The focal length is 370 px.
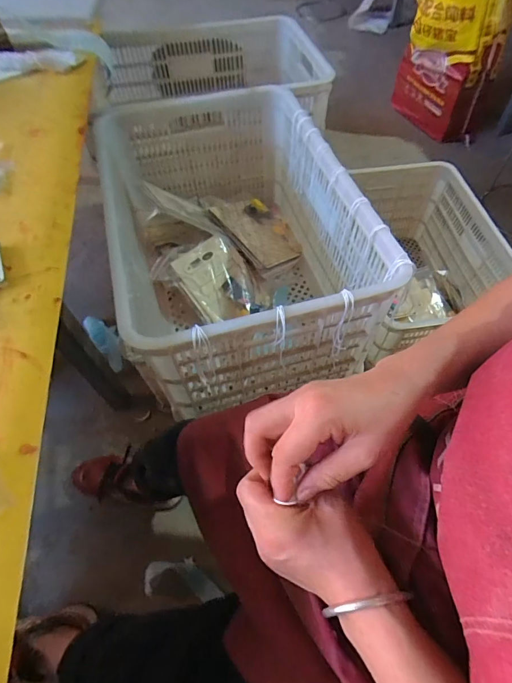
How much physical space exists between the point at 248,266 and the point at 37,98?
483mm

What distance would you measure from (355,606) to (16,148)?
71.2 cm

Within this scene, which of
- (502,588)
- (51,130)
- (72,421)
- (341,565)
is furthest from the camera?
(72,421)

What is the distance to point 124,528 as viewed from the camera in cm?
99.3

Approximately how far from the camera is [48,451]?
1.038 m

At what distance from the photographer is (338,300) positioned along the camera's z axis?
507 mm

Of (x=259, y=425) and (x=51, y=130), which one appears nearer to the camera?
(x=259, y=425)

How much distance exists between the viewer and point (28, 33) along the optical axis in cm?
73.8

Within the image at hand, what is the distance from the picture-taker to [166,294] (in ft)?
2.877

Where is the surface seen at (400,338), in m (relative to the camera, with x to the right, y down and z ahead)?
(0.358, -0.008, 0.907)

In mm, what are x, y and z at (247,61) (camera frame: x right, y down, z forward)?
(-24, -862, 1146)

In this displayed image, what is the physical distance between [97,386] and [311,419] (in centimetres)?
89.6

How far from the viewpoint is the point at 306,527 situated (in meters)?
0.289

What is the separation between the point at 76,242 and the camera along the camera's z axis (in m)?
1.436

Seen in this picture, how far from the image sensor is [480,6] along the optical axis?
1.278 m

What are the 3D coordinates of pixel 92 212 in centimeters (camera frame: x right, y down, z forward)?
(-67.0, -53.0, 156.7)

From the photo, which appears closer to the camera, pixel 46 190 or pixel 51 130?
pixel 46 190

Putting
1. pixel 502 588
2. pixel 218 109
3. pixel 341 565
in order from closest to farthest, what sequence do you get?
pixel 502 588 < pixel 341 565 < pixel 218 109

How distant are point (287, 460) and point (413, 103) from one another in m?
2.102

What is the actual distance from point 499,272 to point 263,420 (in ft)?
3.479

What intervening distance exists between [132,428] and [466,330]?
3.165ft

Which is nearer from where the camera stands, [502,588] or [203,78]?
[502,588]

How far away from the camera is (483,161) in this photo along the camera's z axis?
1.635 meters
